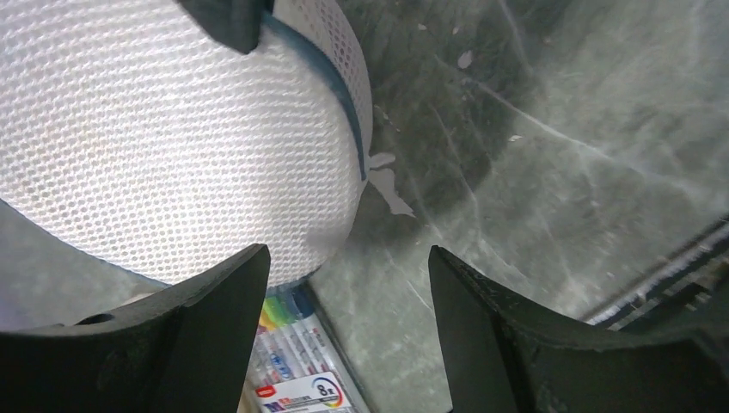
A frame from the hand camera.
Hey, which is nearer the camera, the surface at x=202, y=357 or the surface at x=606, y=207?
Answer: The surface at x=202, y=357.
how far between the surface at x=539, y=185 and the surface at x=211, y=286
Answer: 16.0 centimeters.
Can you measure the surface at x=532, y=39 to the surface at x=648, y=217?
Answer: 9.9 centimeters.
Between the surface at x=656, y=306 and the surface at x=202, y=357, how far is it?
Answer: 20.1 centimeters.
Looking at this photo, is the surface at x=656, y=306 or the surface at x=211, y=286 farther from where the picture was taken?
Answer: The surface at x=656, y=306.
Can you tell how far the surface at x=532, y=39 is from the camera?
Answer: 17.2 centimeters.
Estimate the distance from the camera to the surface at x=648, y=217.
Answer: 17.0 centimeters.
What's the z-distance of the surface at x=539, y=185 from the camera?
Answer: 18.7 centimeters.
